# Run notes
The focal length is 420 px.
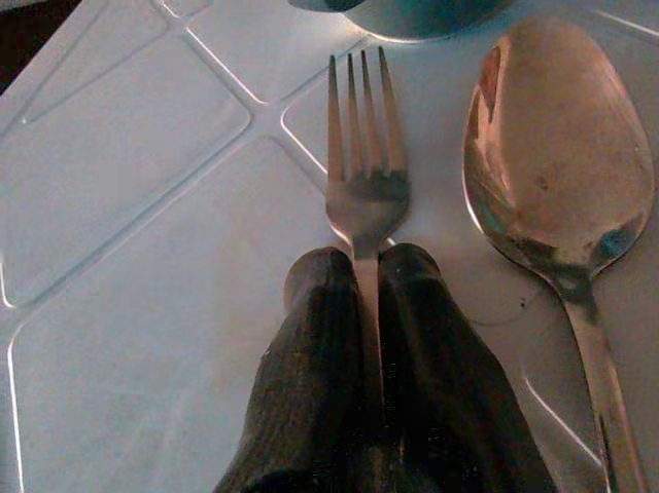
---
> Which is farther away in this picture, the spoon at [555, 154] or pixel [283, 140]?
Pixel [283, 140] is the farther one.
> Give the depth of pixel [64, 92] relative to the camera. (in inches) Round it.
Around 7 in.
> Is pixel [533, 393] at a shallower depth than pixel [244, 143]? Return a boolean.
True
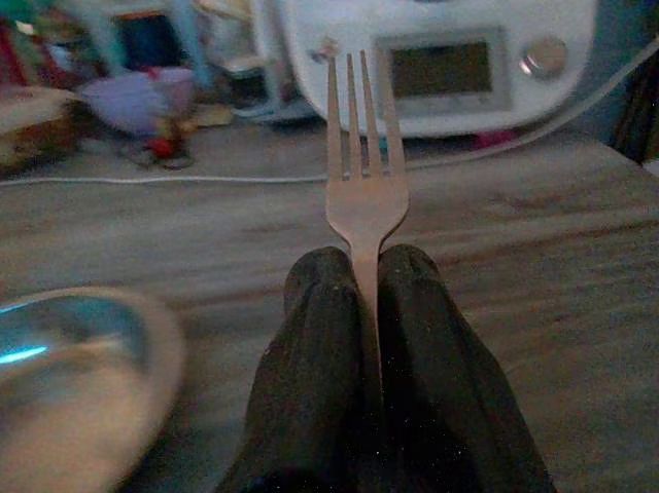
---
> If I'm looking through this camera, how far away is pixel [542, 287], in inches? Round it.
The depth is 9 in.
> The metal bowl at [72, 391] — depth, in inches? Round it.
Around 7 in.
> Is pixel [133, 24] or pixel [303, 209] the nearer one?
Looks like pixel [303, 209].
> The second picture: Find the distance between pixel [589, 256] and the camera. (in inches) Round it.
It's 9 in away.
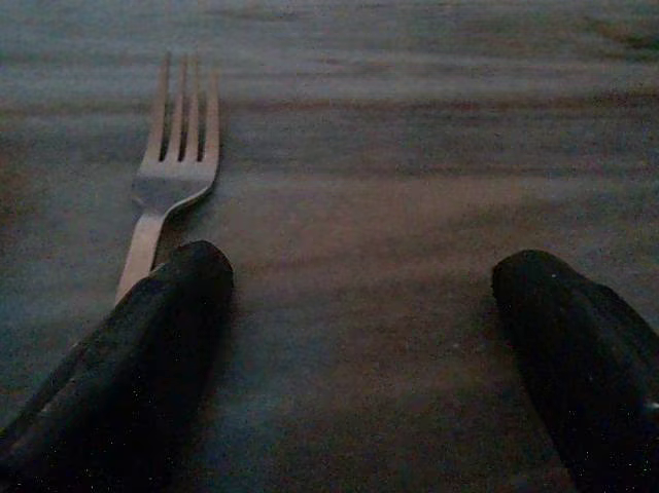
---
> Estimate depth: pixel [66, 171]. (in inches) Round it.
Somewhere near 5 in.
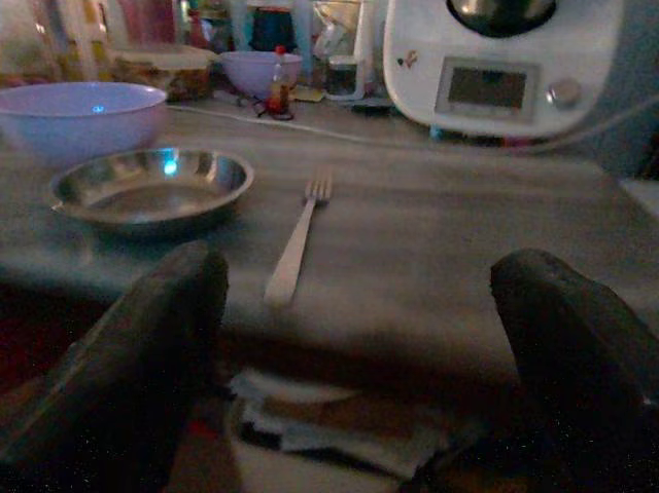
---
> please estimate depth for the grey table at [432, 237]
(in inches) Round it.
Roughly 12 in from the viewpoint.
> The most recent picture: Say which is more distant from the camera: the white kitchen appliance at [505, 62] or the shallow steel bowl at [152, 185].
The farther one is the white kitchen appliance.
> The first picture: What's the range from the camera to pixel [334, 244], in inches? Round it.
Approximately 4 in.
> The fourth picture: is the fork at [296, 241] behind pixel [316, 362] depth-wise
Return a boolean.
True
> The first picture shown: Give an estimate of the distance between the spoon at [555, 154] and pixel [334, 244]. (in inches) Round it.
My estimate is 2 in.
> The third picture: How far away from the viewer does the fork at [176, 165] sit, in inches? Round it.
Estimated at 5 in.
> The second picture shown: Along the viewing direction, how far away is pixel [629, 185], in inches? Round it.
Depth: 12 in.
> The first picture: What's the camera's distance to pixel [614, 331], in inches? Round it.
It's about 3 in away.
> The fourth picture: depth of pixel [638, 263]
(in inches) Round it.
About 11 in.
